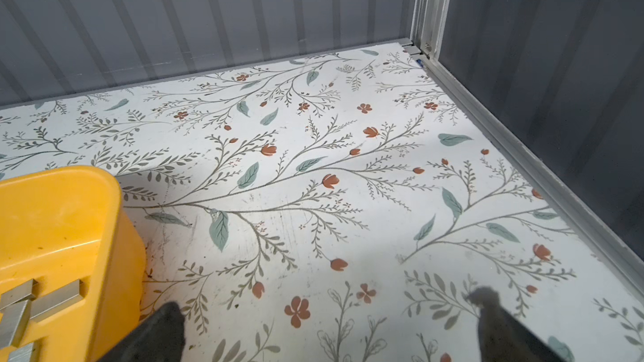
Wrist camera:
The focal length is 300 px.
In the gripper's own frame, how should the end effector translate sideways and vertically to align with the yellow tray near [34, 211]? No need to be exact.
Left: 20cm and down: 4cm.
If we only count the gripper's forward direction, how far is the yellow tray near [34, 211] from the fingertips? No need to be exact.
About 11cm.
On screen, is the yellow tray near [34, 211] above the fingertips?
Yes.
